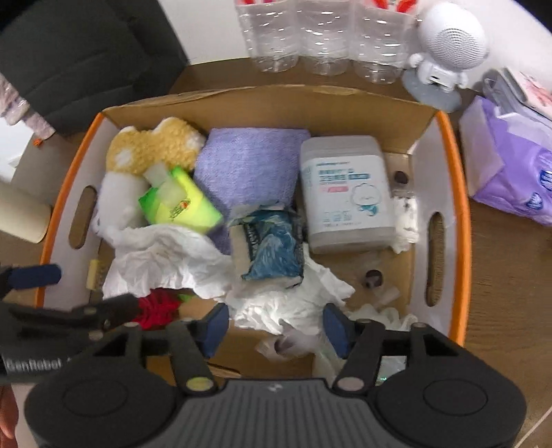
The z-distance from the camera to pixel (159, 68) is 251 mm.
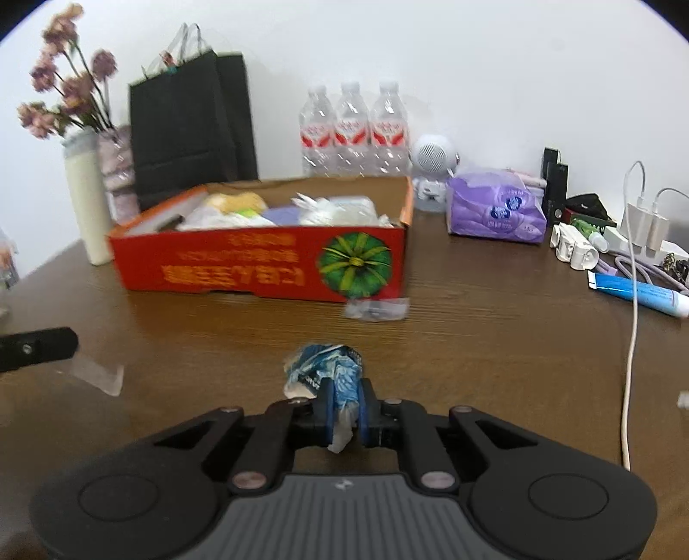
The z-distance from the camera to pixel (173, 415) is 175 mm.
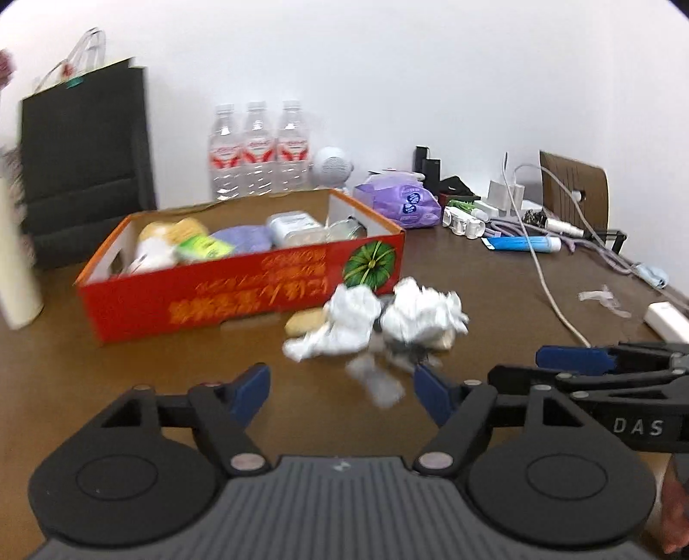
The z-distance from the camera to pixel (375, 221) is 374 mm.
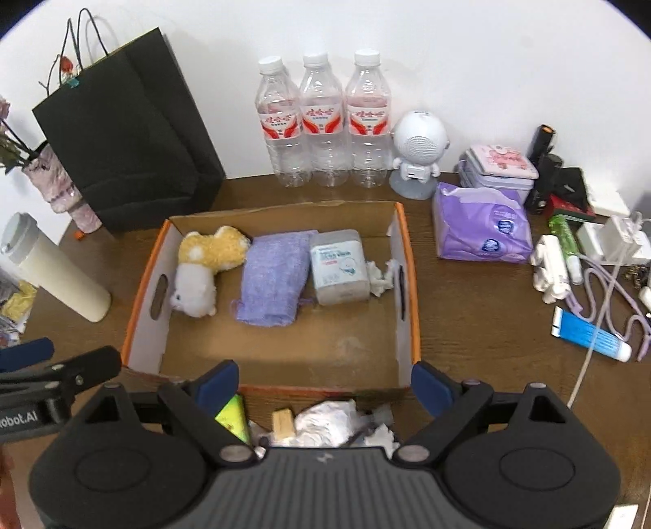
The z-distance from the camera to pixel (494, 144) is 410 mm.
